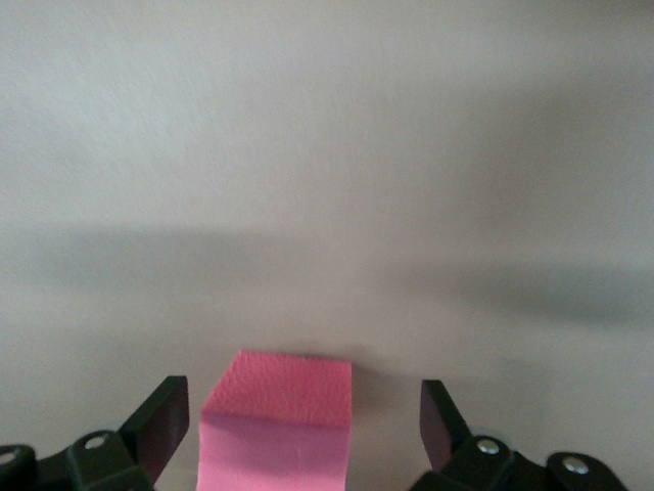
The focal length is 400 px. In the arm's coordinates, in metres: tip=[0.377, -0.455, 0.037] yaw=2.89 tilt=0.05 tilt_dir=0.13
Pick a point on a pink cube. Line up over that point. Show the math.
Pink cube: pixel (278, 425)
Going straight down, the gripper lands at: (305, 399)
Error right in the image: about -0.008 m
Error up in the image: about -0.003 m
Image right, in the arm's axes = (cos(yaw), sin(yaw)) = (cos(2.89), sin(2.89)) = (-0.969, 0.249)
Image up, in the arm's axes = (-sin(yaw), cos(yaw)) = (-0.249, -0.969)
Move = error right * image right + error up * image up = -0.008 * (-0.969, 0.249) + (-0.003) * (-0.249, -0.969) = (0.008, 0.001) m
Target = tip + move = (0.377, -0.455) + (0.008, 0.001) = (0.385, -0.454) m
Distance to move = sqrt(0.008^2 + 0.001^2) = 0.008 m
Lined up before moving (within 0.02 m)? 0.008 < 0.02, so yes
